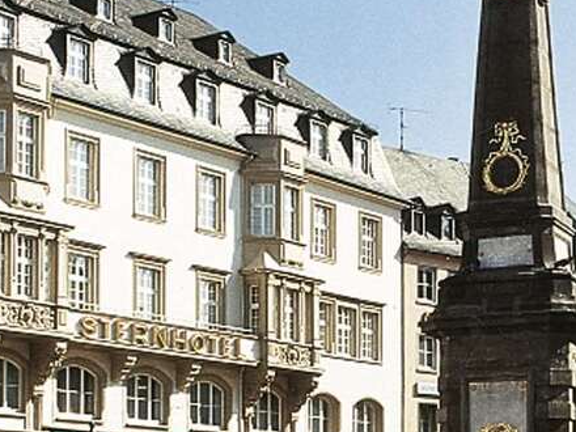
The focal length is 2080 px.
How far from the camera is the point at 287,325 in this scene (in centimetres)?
5605

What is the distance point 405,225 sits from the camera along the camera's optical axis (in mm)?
64557

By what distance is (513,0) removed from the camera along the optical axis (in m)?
25.5

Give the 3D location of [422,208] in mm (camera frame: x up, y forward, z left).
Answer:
(232, 65961, -4249)

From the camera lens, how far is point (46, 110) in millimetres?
47842

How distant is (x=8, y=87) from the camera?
1837 inches

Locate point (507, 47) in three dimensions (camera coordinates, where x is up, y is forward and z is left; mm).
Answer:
(2062, 25406, -2679)

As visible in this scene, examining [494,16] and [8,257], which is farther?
[8,257]

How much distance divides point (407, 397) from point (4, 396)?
729 inches

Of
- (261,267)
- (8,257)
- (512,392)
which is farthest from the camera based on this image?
(261,267)

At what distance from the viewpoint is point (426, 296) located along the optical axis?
212 feet

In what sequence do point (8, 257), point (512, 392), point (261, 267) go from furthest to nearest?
point (261, 267) → point (8, 257) → point (512, 392)

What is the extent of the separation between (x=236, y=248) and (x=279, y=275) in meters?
1.36

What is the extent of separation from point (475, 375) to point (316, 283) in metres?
32.8

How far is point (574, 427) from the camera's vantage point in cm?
2414

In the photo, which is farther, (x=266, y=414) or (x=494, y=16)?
(x=266, y=414)

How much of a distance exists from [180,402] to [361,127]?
13.5 m

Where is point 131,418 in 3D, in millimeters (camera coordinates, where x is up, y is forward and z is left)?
(-4926, 51043, 3796)

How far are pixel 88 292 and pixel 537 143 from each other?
26087mm

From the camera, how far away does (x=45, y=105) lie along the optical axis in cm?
4775

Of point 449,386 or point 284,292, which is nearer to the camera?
point 449,386

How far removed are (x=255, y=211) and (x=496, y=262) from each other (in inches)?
1234

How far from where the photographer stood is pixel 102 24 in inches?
2097
